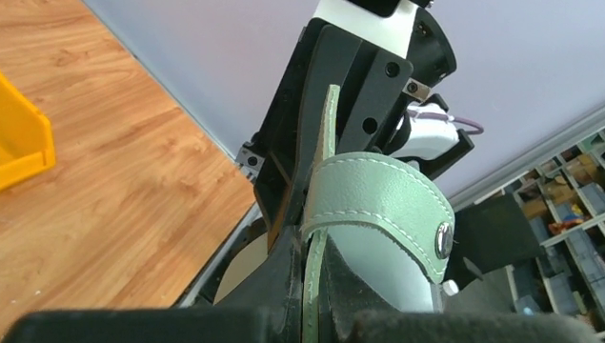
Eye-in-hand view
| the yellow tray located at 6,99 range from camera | 53.6 cm |
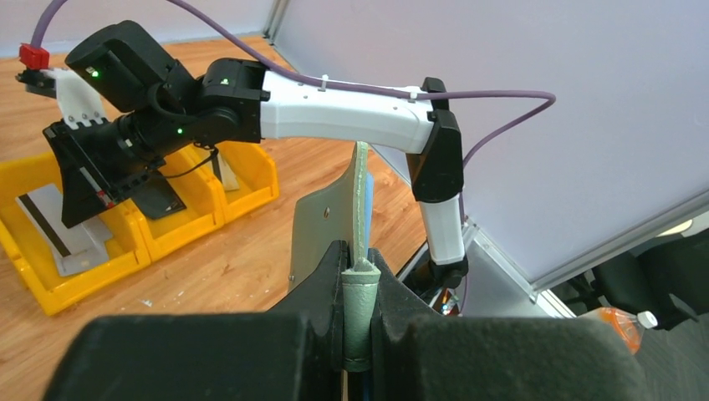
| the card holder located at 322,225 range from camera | 18.1 cm |
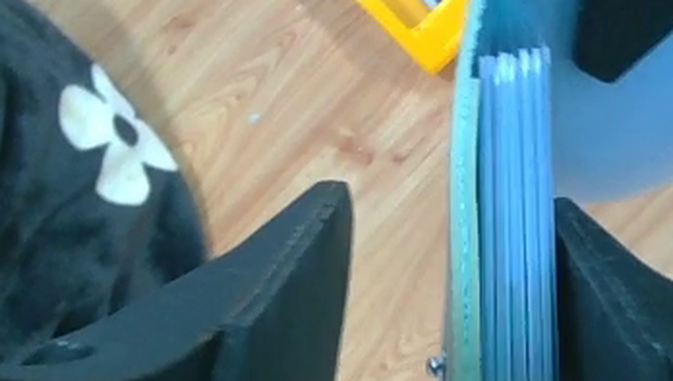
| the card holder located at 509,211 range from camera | 11.7 cm |
